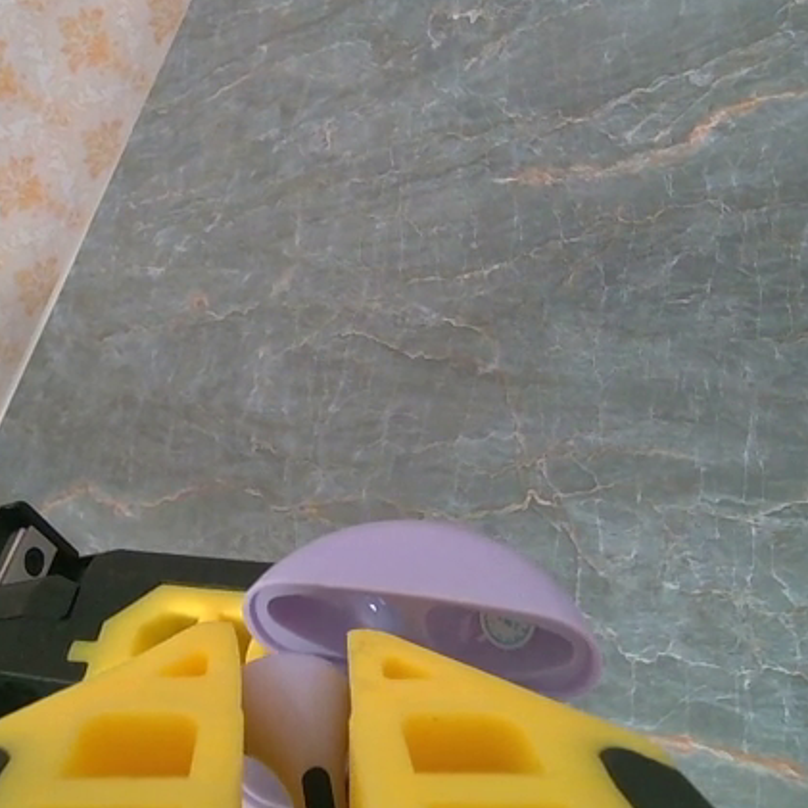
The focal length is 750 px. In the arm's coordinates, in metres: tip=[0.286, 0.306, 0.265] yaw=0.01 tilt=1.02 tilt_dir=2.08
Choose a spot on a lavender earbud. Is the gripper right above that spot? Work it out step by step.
Lavender earbud: at (298, 774)
Spot straight below the gripper: (717, 680)
Offset right in the picture: about 0.009 m, after correcting for the viewing angle (in raw pixels, the point is left of the landing spot)
Offset up in the picture: about -0.010 m
Picture right, in the arm's axes = (cos(yaw), sin(yaw)) = (cos(0.01), sin(0.01)) = (1.000, 0.010)
Picture up, in the arm's axes = (-sin(yaw), cos(yaw)) = (-0.010, 1.000)
Move = offset right * picture right + offset up * picture up = 0.009 * (1.000, 0.010) + (-0.010) * (-0.010, 1.000) = (0.009, -0.010) m
Goal = tip + move = (0.286, 0.306) + (0.009, -0.010) = (0.295, 0.296) m
Length of the move = sqrt(0.009^2 + (-0.010)^2) = 0.013 m
Lined up (within 0.02 m)? 0.013 < 0.02, so yes
